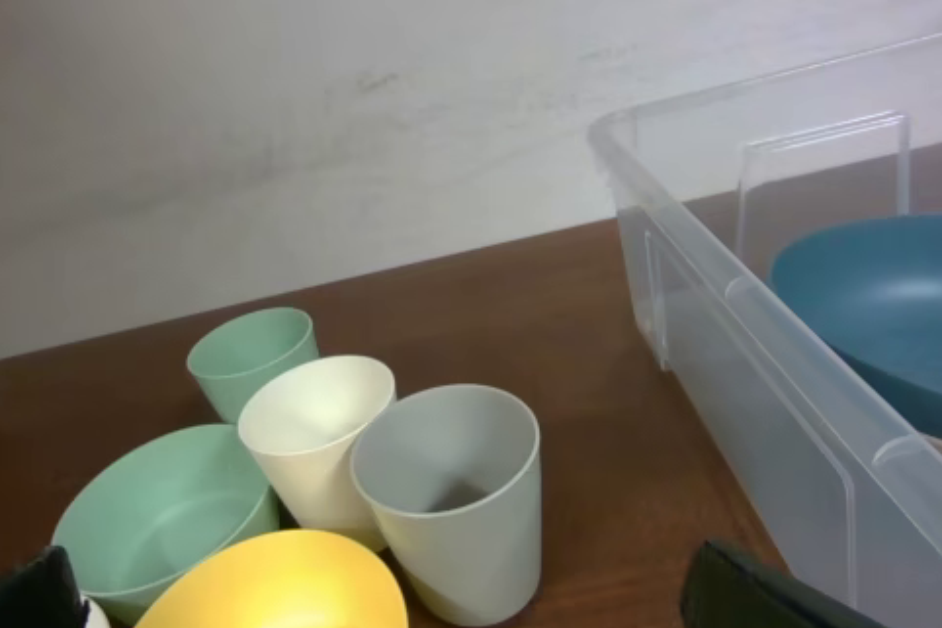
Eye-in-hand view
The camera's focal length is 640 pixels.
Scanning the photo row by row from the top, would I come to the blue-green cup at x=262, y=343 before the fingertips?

Yep.

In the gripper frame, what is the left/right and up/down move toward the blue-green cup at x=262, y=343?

8.2 cm left and 10.3 cm down.

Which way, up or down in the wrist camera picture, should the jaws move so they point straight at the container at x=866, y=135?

Up.

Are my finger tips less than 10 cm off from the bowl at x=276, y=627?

Nope.

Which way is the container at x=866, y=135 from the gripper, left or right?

Right.

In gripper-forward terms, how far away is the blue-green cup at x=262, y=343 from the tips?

About 30.0 cm.

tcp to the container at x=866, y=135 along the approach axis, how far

About 33.8 cm.

